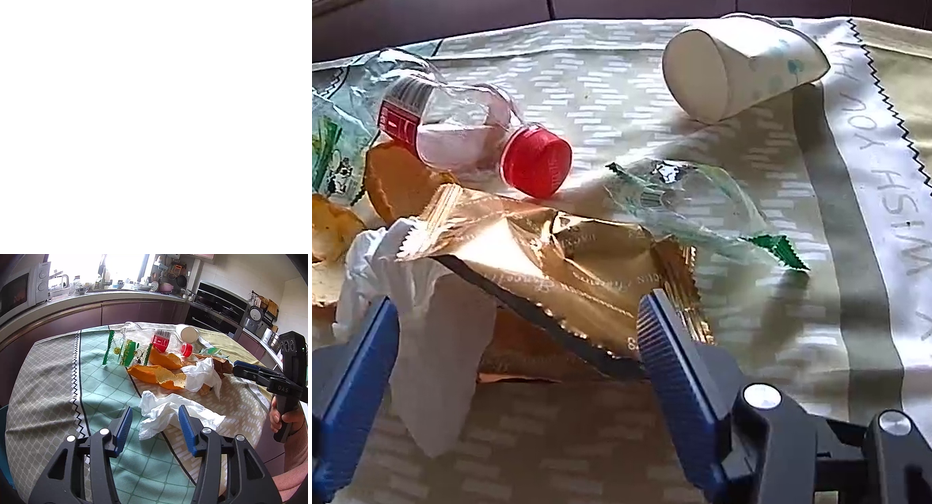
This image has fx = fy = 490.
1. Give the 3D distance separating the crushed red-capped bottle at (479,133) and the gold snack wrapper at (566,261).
Around 108 mm.
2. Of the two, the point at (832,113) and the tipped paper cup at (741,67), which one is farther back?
The point at (832,113).
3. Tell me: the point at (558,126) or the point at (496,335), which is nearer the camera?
The point at (496,335).
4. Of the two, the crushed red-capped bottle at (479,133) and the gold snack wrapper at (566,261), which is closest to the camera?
The gold snack wrapper.
